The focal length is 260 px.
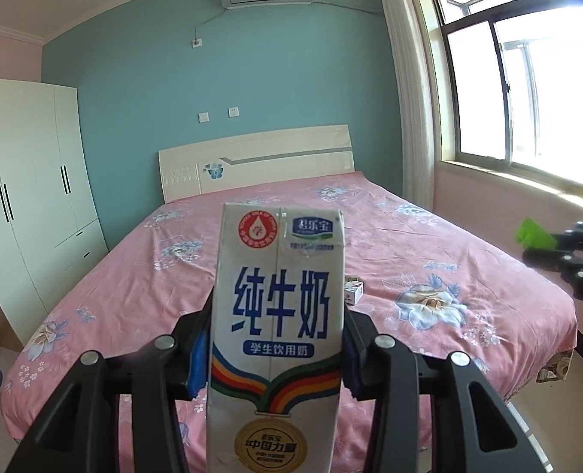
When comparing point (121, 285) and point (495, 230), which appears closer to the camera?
point (121, 285)

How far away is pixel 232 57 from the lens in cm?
196.2

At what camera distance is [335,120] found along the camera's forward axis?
229.0 cm

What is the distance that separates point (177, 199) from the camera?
2.263 metres

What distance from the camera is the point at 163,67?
1.887 meters

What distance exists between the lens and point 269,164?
7.558ft

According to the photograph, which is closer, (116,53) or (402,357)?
(402,357)

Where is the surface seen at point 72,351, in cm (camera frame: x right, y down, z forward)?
(-63.7, 35.1, 51.5)

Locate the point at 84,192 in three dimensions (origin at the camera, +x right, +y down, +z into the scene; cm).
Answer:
(-210.4, -43.1, 204.7)

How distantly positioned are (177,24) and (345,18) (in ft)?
5.463

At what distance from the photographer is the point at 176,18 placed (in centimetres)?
169.7

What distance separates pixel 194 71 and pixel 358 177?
71.16 inches

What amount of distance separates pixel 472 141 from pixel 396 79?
3.044 ft

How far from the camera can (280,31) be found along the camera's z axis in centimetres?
190.9

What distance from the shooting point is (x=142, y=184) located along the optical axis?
2262 mm

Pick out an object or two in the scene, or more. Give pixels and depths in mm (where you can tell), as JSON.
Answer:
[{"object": "window", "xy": [532, 84]}, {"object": "upright white milk carton", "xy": [274, 329], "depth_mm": 88}]

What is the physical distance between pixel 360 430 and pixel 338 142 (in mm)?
2336

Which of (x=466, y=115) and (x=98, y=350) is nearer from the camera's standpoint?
(x=98, y=350)
